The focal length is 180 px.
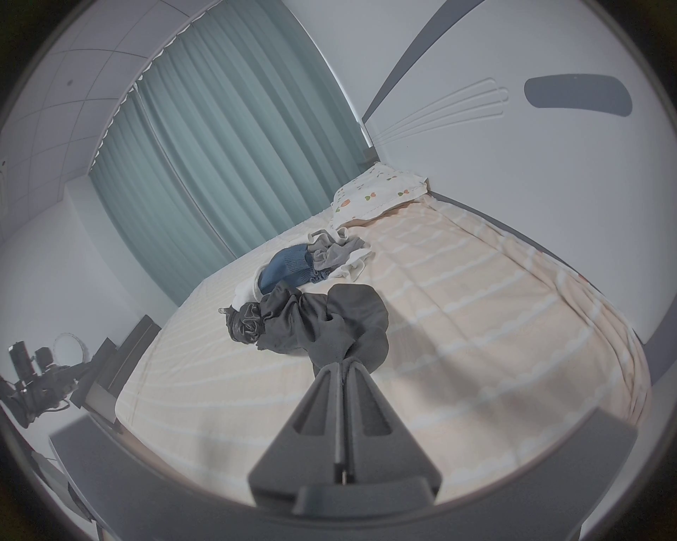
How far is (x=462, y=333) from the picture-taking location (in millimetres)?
224

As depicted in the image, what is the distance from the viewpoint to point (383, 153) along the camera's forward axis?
93.3cm

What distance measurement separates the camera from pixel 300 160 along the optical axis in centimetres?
139.5

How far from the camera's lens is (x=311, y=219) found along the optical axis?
4.054ft

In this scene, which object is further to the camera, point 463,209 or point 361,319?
point 463,209

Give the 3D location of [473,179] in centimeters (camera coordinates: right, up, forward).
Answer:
(31.0, 20.9, 33.2)

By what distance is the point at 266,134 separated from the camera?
125.2 centimetres

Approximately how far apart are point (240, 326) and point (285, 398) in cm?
24.9

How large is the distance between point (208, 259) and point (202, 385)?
1.95m

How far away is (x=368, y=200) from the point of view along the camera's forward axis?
2.230 ft

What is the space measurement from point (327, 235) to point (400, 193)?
331 mm

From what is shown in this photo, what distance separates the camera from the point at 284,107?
114.5 cm

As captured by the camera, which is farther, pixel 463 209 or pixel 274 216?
pixel 274 216

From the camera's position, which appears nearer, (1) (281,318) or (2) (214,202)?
(1) (281,318)

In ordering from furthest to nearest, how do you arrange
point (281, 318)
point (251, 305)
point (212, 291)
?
1. point (212, 291)
2. point (251, 305)
3. point (281, 318)

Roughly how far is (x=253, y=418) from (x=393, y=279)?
0.39 metres

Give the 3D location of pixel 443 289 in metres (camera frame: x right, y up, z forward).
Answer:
(0.193, -0.033, 0.303)

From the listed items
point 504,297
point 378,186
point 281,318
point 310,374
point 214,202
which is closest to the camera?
point 504,297

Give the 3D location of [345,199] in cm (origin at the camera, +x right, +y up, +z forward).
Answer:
(3.3, 31.5, 77.7)

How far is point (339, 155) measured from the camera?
142.0 centimetres

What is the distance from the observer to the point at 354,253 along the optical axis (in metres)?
0.50

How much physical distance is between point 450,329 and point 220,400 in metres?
0.49

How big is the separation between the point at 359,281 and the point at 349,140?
145.9 centimetres
